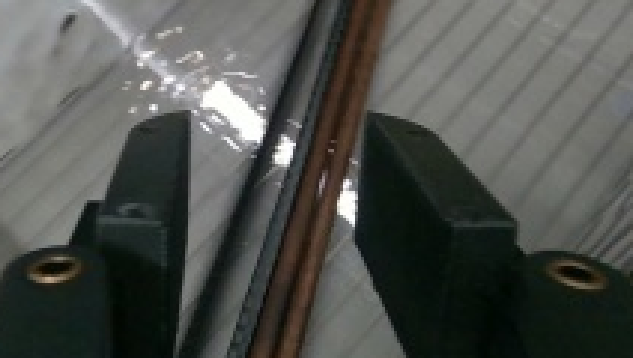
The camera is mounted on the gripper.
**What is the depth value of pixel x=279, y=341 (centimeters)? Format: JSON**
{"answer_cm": 18.9}

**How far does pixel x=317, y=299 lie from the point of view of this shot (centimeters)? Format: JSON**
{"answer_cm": 19.6}

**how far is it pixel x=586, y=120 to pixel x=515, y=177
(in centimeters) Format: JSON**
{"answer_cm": 3.1}

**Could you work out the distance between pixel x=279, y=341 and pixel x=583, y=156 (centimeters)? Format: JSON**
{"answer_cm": 10.9}

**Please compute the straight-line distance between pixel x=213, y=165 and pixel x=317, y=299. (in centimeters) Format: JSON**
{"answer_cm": 5.3}

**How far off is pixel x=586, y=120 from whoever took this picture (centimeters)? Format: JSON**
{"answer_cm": 21.9}

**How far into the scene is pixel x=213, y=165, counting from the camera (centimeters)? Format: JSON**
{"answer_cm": 20.7}

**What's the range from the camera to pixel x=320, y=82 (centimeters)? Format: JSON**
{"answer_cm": 21.7}

